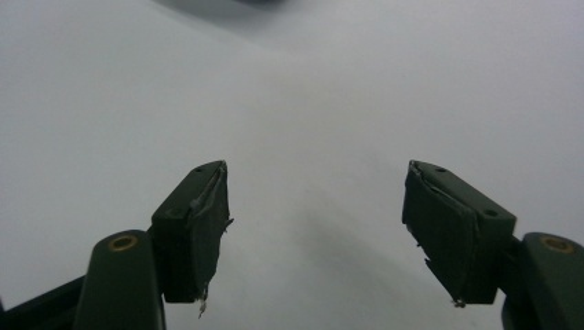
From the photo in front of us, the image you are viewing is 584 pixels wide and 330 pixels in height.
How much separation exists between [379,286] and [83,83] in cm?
20.6

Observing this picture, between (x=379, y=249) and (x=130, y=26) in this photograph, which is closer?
(x=379, y=249)

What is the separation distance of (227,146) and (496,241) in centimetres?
13.1

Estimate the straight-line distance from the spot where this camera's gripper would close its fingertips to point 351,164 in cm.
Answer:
5.6

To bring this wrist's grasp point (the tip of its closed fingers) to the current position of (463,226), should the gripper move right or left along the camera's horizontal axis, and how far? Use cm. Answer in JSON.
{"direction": "right", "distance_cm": 3.1}

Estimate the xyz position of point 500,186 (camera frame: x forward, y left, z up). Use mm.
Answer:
(158, -111, -12)

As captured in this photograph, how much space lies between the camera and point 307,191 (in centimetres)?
15.4

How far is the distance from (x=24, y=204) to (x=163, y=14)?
0.153m

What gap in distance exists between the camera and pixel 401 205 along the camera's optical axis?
15.2 cm

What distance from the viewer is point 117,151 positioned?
6.41 inches

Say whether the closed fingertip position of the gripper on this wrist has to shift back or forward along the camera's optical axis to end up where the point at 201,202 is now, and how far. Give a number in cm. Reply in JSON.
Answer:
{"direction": "back", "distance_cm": 3.8}

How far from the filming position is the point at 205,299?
0.128m

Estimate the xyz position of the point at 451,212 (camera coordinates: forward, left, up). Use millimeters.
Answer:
(74, -40, -12)

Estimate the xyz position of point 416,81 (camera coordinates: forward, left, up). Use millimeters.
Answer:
(192, -80, 53)

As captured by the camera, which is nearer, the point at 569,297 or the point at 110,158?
the point at 569,297

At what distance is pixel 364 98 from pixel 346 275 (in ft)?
0.346

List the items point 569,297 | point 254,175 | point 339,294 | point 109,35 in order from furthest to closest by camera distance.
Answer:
point 109,35, point 254,175, point 339,294, point 569,297

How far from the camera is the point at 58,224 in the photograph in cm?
14.3

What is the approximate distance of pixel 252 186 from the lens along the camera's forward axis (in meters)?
0.155

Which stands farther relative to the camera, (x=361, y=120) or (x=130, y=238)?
(x=361, y=120)

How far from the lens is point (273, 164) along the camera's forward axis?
0.161 m

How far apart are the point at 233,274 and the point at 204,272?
6.3 cm

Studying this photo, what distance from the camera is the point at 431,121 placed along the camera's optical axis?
0.581 feet

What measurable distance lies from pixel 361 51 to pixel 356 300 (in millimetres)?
157

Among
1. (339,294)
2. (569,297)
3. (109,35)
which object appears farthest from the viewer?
(109,35)

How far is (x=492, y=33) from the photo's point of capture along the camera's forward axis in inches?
8.54

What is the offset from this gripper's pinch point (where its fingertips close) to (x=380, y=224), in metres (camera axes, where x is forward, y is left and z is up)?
(0.035, -0.035, -0.023)
